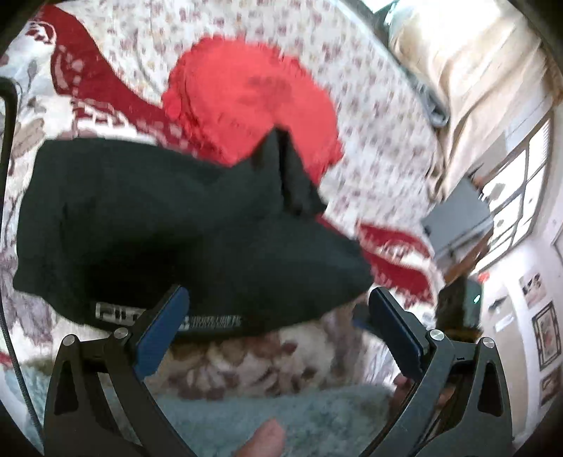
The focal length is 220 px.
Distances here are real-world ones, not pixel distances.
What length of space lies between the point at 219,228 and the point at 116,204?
0.112m

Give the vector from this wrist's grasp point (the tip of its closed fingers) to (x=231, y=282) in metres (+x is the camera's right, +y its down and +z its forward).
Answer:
(-0.047, 0.017, 0.075)

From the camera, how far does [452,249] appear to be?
3.410 feet

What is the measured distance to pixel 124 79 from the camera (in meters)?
0.269

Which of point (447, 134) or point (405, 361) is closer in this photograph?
point (405, 361)

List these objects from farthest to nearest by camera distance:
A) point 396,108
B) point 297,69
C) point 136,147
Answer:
point 396,108 > point 297,69 > point 136,147

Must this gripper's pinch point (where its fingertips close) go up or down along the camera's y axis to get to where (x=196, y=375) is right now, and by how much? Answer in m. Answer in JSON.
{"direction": "down", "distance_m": 0.092}

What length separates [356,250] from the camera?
0.448 m

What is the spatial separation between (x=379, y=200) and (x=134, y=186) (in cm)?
76.7

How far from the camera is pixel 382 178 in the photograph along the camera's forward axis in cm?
72.4

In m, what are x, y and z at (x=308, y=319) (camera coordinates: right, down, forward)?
(0.037, 0.112, 0.254)

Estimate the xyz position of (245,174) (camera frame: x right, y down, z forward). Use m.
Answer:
(-0.041, -0.069, 0.258)

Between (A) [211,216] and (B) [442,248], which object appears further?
(B) [442,248]

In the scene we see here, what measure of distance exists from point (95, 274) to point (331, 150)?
1.675 ft

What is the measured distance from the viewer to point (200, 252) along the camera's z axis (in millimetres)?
198

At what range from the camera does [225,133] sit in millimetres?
328

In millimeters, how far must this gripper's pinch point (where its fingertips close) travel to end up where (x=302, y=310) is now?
141

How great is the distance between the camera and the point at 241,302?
0.202 m

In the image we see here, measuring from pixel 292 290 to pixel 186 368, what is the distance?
0.504ft

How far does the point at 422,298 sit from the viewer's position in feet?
1.743

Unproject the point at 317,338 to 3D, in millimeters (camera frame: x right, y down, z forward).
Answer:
(50, 141, 255)

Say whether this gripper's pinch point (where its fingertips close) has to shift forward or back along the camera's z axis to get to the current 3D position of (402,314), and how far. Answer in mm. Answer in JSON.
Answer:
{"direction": "back", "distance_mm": 50}

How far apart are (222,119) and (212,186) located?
17.6 cm

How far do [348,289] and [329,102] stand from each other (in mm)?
427

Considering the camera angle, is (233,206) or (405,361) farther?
(233,206)

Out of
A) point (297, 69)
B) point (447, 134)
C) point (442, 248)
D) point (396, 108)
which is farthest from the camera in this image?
point (442, 248)

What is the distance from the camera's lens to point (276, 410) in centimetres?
12.4
